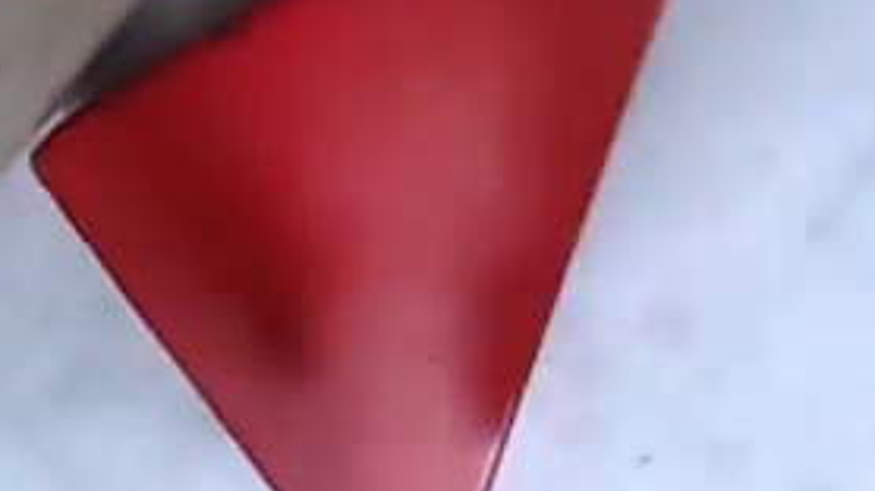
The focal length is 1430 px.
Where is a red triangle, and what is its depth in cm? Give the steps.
Position in the image: (401, 256)
Edge pixels: (177, 47), (592, 196)
Span in the image = √((592 - 177)² + (196 - 47)²) = 441 px
True span ≈ 3.9 cm
Depth = focal length · true span / span in the image = 1430 · 3.9 / 441 = 12.6 cm
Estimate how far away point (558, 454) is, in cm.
15.2
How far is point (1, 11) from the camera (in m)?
0.129
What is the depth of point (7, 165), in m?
0.136
